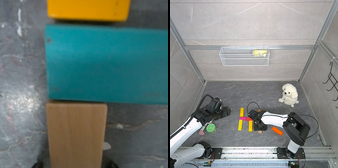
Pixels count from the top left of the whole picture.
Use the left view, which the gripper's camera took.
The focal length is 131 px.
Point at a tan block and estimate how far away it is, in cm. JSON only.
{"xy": [75, 149], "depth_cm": 7.3}
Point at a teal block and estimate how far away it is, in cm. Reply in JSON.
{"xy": [119, 64], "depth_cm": 5.3}
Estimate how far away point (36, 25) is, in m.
0.062
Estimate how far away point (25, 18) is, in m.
0.061
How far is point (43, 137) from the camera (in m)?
0.087
